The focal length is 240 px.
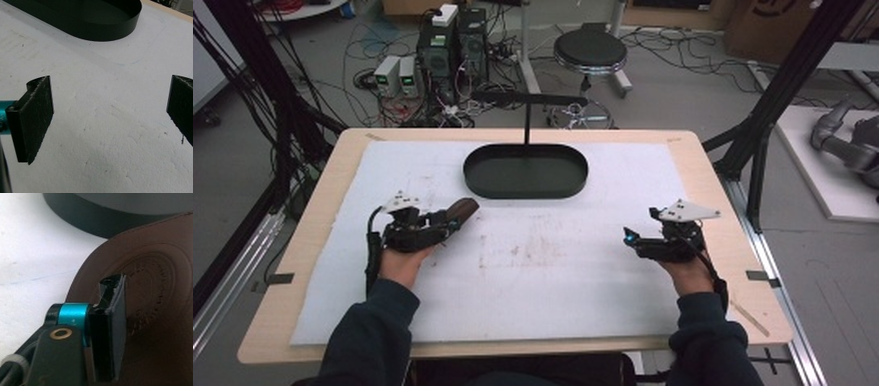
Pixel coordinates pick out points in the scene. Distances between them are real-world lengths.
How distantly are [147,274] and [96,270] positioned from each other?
0.04m

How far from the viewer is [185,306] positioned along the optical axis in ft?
0.31

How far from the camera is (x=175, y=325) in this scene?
0.09 meters

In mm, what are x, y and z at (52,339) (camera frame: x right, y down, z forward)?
(-12, 14, 73)

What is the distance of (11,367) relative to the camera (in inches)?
2.82

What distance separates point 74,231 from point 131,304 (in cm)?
12.2

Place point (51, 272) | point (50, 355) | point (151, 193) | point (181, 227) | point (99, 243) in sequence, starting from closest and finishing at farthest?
point (50, 355) < point (181, 227) < point (51, 272) < point (99, 243) < point (151, 193)

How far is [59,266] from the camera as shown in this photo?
0.19 m

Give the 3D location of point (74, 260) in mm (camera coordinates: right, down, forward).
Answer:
(-16, -23, 194)

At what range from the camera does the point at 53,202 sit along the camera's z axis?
0.735 feet

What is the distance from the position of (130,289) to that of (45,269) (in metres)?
0.08

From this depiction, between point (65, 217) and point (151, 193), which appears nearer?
point (65, 217)

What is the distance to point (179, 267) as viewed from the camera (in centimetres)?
10.9

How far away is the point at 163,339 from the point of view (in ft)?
0.30

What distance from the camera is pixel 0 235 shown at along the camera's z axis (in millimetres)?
201

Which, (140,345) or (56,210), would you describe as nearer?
(140,345)

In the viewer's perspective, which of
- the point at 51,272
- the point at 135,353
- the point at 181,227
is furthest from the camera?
the point at 51,272

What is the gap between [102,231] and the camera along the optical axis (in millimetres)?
211

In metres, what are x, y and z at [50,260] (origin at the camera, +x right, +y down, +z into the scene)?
(-0.033, -0.022, 0.191)

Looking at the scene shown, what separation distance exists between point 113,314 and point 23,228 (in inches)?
6.07

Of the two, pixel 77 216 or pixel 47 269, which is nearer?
pixel 47 269

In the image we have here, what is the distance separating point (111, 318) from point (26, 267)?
12.0 cm

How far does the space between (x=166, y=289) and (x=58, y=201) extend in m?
0.15
